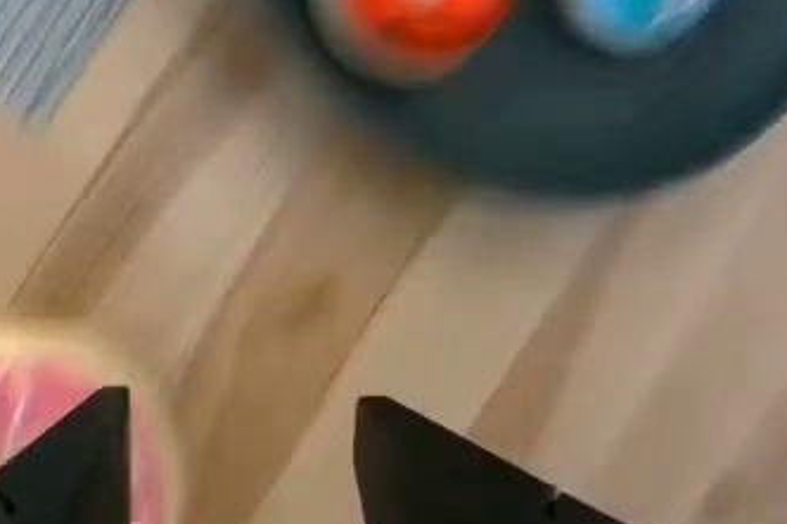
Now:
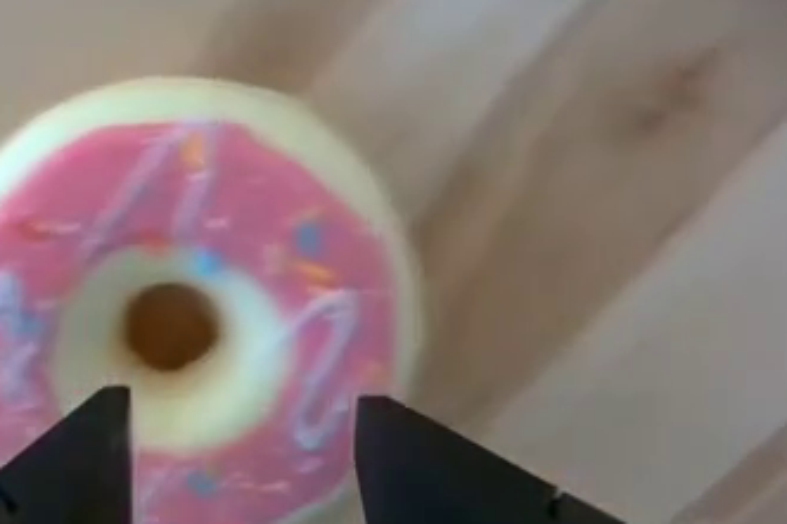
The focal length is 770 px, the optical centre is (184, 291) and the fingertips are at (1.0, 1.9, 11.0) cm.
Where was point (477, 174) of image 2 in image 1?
[202, 367]
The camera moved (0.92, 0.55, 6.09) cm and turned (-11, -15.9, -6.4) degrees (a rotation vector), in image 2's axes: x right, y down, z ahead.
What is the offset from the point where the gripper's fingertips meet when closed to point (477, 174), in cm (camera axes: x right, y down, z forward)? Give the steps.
Same point in image 1: (202, 367)
Lens distortion: small
Corrected for the turn = (202, 367) rotated by (11, 15.9, 6.4) degrees = (422, 232)
Disparity in y = 232 - 174 = 58 px
Pixels from centre = 232 - 291 = -59 px
Depth = (focal length * move down - pixels from centre * move ahead) / disparity = (770 * 0.55 - (-59) * 6.09) / 58 = (423.5 - (-359.31)) / 58 = 782.81 / 58 = 13.5 cm
Right of the camera = (x - centre x) * depth / focal length = (477 - 184) * 13.5 / 770 = 5.1 cm
Down from the camera = (y - centre y) * depth / focal length = (174 - 291) * 13.5 / 770 = -2.1 cm
From the fingertips = (right, down, depth) - fingertips = (5.1, -2.1, 13.5) - (1.0, 1.9, 11.0) = (4.1, -4.0, 2.5) cm
Is that point where the fingertips would close? no
